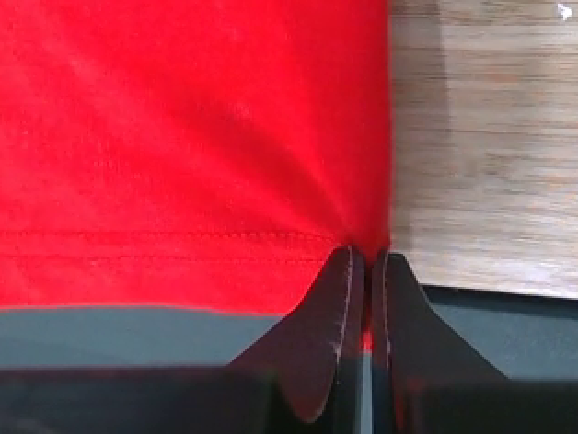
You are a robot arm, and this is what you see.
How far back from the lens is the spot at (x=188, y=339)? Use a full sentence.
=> Looking through the camera, the spot at (x=188, y=339) is about 200 mm away.
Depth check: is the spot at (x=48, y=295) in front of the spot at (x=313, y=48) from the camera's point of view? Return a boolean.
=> False
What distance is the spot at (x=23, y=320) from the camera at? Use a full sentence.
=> From the lens, the spot at (x=23, y=320) is about 221 mm away.
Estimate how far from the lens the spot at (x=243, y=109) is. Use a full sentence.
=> In camera coordinates, the spot at (x=243, y=109) has a depth of 150 mm.
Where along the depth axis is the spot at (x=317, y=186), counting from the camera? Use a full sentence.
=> The spot at (x=317, y=186) is at a depth of 152 mm.
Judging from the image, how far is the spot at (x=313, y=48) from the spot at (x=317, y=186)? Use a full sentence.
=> The segment joining the spot at (x=313, y=48) and the spot at (x=317, y=186) has a length of 29 mm.
